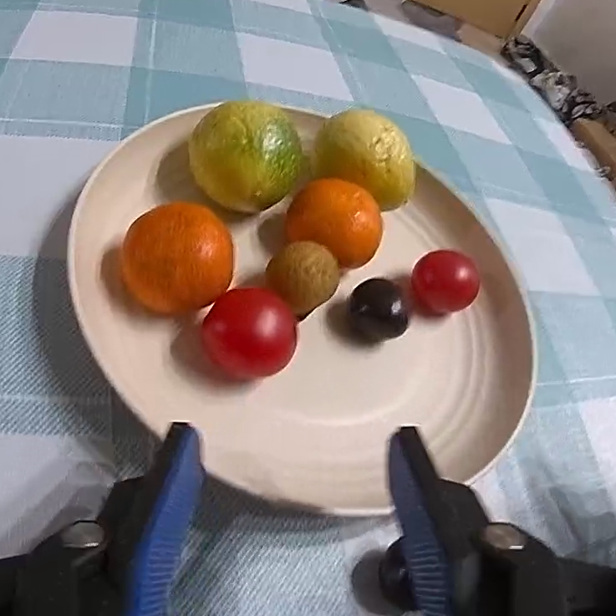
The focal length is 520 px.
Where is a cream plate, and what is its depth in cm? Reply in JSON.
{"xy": [392, 383], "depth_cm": 21.9}
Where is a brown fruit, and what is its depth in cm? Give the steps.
Location: (304, 276)
Edges: (281, 250), (329, 299)
Size in pixels = √((329 − 281)² + (299 − 250)²) = 69 px
Physical size ≈ 2.8 cm
Distance from the camera = focal length × physical size / size in pixels = 520 × 2.8 / 69 = 21.1 cm
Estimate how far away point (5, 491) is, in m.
0.144
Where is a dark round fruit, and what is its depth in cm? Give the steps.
Location: (379, 309)
Edges: (371, 278), (384, 340)
Size in pixels = √((384 − 371)² + (340 − 278)²) = 63 px
Physical size ≈ 2.7 cm
Distance from the camera = focal length × physical size / size in pixels = 520 × 2.7 / 63 = 22.3 cm
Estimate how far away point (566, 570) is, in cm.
6.7
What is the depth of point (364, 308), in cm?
21.6
